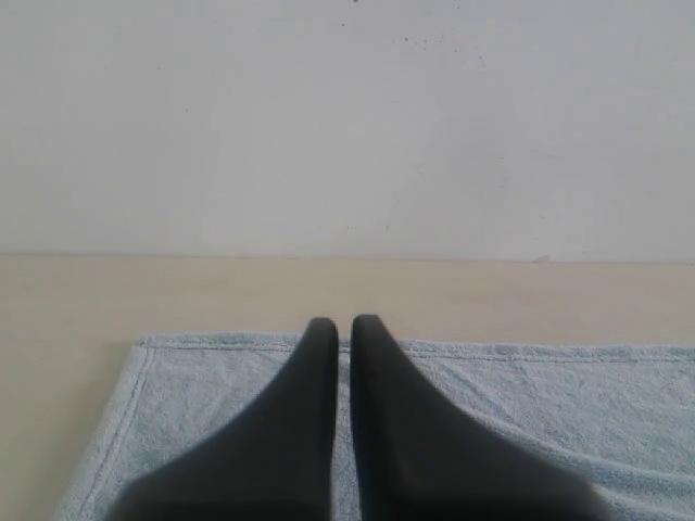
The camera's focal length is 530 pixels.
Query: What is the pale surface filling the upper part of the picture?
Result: It is a plain white wall with a few small dark marks on it.
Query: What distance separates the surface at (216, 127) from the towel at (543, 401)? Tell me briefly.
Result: Between the surface at (216, 127) and the towel at (543, 401), the distance is 461 millimeters.
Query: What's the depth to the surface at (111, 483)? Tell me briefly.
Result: Relative to the camera, the surface at (111, 483) sits at a depth of 360 millimeters.
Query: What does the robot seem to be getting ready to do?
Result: Possibly handle or fold the cloth
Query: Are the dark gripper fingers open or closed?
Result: Nearly closed, with a narrow gap
